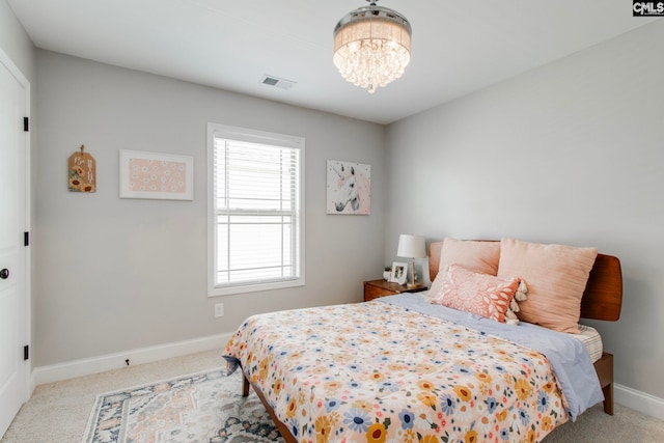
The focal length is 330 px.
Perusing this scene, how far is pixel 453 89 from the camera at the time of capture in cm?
312

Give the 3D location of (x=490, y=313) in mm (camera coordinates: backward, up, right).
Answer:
(-2166, -600, 1028)

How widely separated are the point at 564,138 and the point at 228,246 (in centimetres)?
301

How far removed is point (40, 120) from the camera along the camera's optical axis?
247 centimetres

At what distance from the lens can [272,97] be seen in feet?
11.0

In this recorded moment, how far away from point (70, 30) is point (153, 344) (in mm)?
2449

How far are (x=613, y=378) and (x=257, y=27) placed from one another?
332cm

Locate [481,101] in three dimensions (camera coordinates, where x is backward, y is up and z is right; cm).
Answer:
(-312, 113, 140)

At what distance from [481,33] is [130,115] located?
2.77m

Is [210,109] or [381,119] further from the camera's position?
[381,119]

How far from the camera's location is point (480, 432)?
1.31m

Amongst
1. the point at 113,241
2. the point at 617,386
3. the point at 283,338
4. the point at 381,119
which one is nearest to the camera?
the point at 283,338

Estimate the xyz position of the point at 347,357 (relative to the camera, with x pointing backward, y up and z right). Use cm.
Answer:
(-162, -66, 7)

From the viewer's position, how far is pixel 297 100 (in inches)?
135

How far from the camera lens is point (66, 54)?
255 cm

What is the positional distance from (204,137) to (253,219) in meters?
0.91

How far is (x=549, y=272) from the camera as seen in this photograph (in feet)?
7.10

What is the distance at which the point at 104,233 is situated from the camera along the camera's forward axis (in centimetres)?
268

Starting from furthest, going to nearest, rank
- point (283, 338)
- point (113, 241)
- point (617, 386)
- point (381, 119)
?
point (381, 119)
point (113, 241)
point (617, 386)
point (283, 338)

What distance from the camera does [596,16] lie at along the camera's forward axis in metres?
2.04

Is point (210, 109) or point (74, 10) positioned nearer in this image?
point (74, 10)

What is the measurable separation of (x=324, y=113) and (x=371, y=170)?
91 cm

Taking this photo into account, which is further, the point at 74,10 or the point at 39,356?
the point at 39,356
